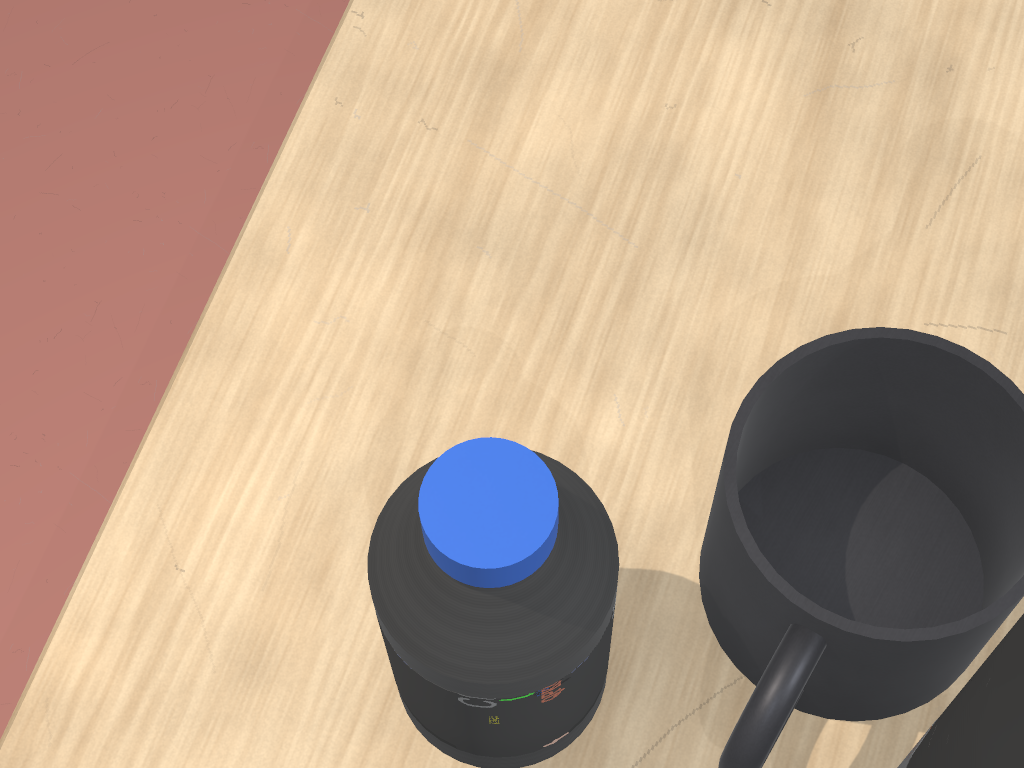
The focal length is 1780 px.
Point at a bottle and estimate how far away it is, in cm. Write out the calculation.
Pixel: (496, 601)
Endpoints: (373, 602), (615, 602)
Apparent size = 615 - 373 = 242 px
Actual size ~ 5.6 cm
Depth = focal length * actual size / apparent size = 1780 * 5.6 / 242 = 41.2 cm
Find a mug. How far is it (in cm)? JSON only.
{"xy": [863, 529], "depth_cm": 50.6}
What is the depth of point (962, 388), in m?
0.46
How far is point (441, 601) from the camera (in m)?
0.40
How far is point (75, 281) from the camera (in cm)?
135.0
